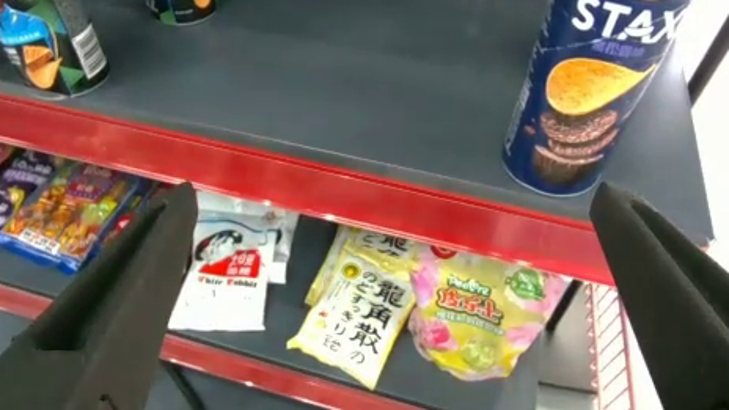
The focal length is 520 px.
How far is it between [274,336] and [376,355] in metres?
0.147

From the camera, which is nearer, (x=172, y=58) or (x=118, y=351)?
(x=118, y=351)

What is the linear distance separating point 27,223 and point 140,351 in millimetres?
872

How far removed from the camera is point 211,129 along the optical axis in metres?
0.376

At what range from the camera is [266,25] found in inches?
18.85

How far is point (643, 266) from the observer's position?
0.102 m

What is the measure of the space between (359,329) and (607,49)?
52.9cm

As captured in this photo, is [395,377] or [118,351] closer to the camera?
[118,351]

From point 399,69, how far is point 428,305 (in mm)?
319

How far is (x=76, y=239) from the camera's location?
790 mm

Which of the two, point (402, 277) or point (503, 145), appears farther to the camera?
point (402, 277)

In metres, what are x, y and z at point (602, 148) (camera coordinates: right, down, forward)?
(0.138, -0.033, 0.306)

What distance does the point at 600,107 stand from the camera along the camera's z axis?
0.925 ft

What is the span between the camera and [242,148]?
37.3 cm

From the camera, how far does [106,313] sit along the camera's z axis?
0.081 m

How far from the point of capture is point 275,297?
76.1 cm

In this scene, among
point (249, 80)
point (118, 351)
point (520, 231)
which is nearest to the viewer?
point (118, 351)

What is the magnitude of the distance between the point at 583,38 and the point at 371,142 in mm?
155

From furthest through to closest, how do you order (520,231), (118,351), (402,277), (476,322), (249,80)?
(402,277), (476,322), (249,80), (520,231), (118,351)

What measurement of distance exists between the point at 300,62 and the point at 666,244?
37.8cm

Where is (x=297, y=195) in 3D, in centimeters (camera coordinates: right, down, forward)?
(-4.8, -0.6, 37.1)

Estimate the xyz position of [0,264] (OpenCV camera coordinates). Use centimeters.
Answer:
(-57.3, 9.4, 79.5)

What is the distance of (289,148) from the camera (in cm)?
36.5
